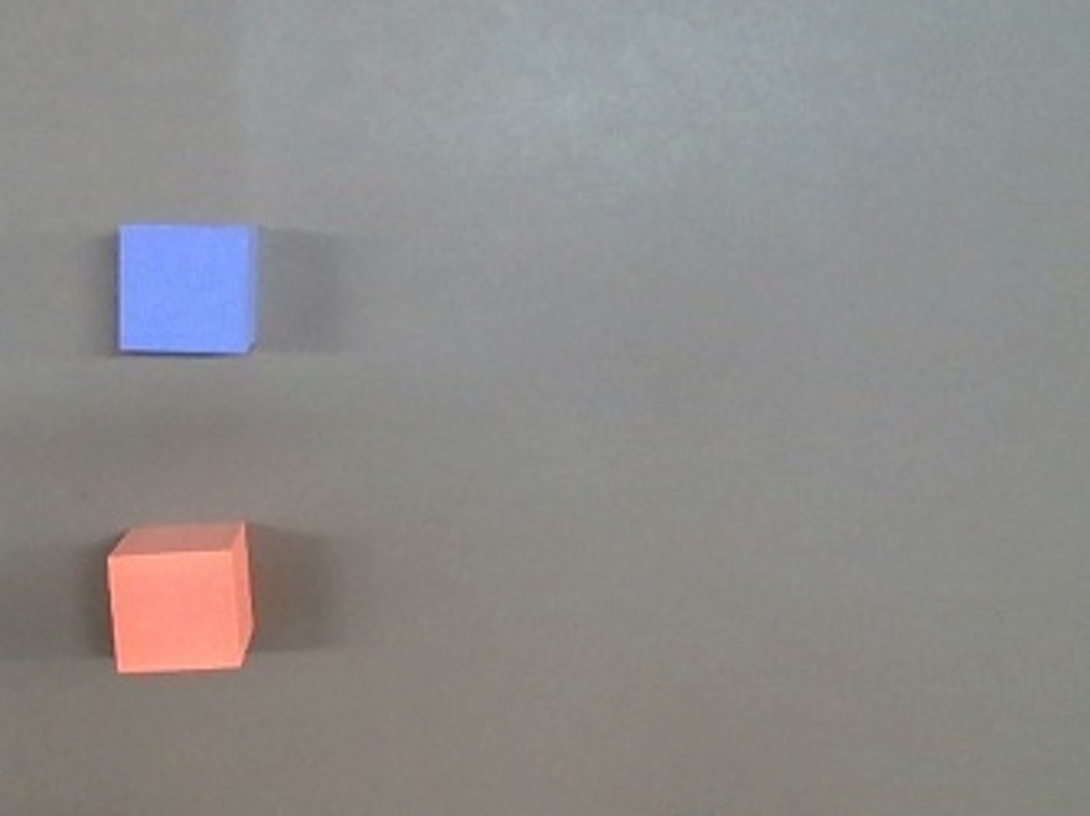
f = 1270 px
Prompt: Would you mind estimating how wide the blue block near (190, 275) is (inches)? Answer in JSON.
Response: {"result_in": 2.5}

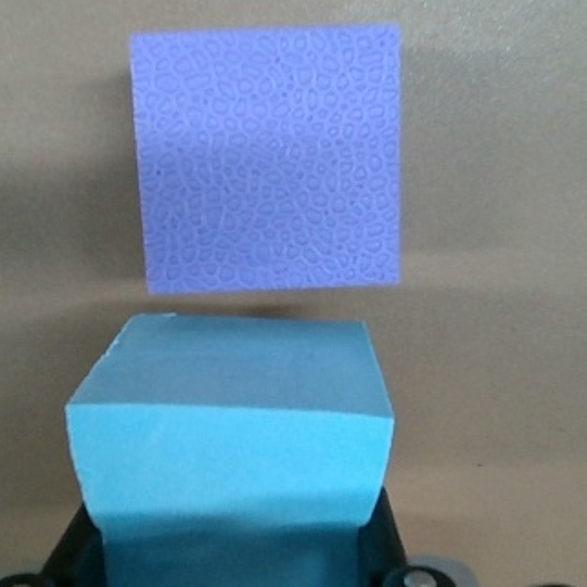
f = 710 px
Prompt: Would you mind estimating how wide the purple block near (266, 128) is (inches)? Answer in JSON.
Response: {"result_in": 2.3}

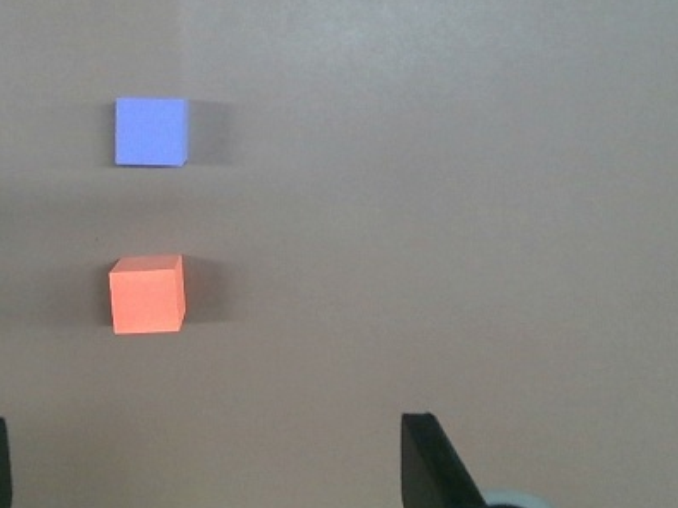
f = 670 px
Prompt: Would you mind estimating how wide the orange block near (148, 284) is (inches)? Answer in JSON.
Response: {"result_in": 2.7}

